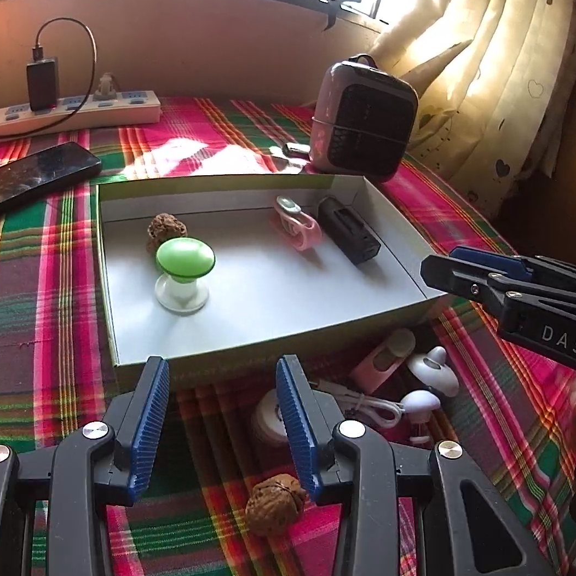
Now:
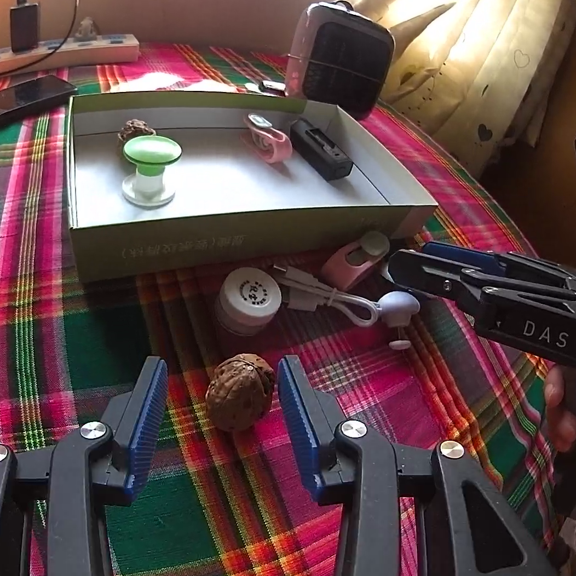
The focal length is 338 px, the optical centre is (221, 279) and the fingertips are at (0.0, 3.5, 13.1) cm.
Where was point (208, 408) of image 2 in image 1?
[247, 520]
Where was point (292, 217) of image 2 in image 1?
[324, 333]
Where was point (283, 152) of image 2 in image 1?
[312, 239]
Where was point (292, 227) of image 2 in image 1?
[324, 339]
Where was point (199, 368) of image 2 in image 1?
[237, 479]
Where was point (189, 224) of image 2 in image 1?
[227, 353]
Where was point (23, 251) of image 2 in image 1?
[62, 359]
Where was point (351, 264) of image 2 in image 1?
[378, 369]
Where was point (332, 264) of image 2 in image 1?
[361, 369]
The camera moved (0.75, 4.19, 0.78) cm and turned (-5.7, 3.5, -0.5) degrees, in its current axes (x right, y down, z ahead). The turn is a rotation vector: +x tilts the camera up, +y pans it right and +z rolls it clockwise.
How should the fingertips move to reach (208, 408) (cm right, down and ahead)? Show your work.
In image 1: (247, 520)
Lens distortion: too large to triangulate
Estimated depth ≈ 11.3 cm
Right of the camera ≈ -0.4 cm
Down from the camera ≈ 4.6 cm
From the fingertips = (right, down, depth) - fingertips = (-0.4, 4.6, 11.3) - (0.0, 3.5, 13.1) = (-0.4, 1.1, -1.8) cm
Between the fingers? yes
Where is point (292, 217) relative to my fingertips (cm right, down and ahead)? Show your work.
In image 1: (324, 333)
Lens distortion: small
Corrected for the turn = (324, 333) rotated by (5.7, -3.5, 0.5) degrees = (301, 299)
Disparity in y = 299 - 217 = 82 px
Pixels from centre = 299 - 279 = 20 px
Depth = (focal length × move down - pixels from centre × move ahead) / disparity = (338 × 4.19 - 20 × 0.78) / 82 = (1416.22 - 15.6) / 82 = 1400.62 / 82 = 17.1 cm
Right of the camera = (x - centre x) × depth / focal length = (292 - 221) × 17.1 / 338 = 3.6 cm
Down from the camera = (y - centre y) × depth / focal length = (217 - 279) × 17.1 / 338 = -3.1 cm
From the fingertips = (right, down, depth) - fingertips = (3.6, -3.1, 17.1) - (0.0, 3.5, 13.1) = (3.6, -6.6, 4.0) cm
Between the fingers? no
